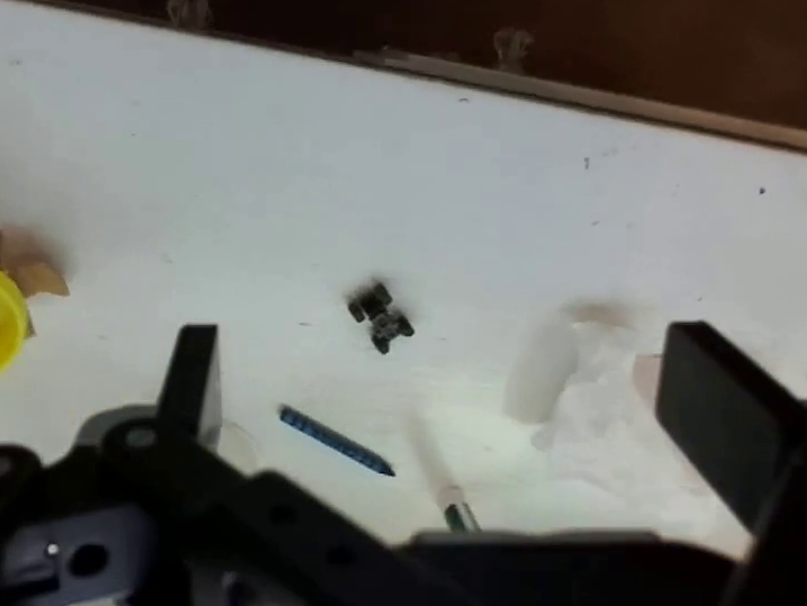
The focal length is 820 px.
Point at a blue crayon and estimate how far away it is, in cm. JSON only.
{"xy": [336, 442], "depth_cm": 51.1}
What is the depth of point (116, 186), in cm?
46.4
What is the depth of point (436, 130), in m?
0.467
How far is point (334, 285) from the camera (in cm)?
48.8
